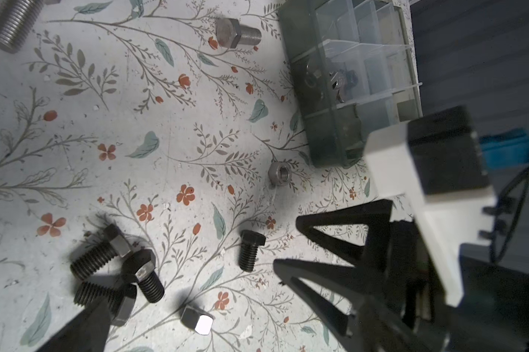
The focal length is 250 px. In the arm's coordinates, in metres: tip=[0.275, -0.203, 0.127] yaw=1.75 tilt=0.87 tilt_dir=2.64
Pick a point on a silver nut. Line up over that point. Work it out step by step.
Silver nut: pixel (198, 319)
Where the gripper would land: (147, 270)
Error right in the image: about 0.040 m
Error up in the image: about -0.038 m
Image right, in the arm's axes = (cos(yaw), sin(yaw)) = (cos(1.75), sin(1.75)) = (-0.178, 0.984)
Image up, in the arm's axes = (-sin(yaw), cos(yaw)) = (-0.984, -0.178)
Move = error right * image right + error up * image up = 0.040 * (-0.178, 0.984) + (-0.038) * (-0.984, -0.178) = (0.030, 0.046) m
Target = tip + move = (0.275, -0.203) + (0.030, 0.046) = (0.305, -0.157) m
Distance to move = sqrt(0.030^2 + 0.046^2) = 0.055 m
Lined up already (within 0.02 m)? 0.055 >= 0.02, so no
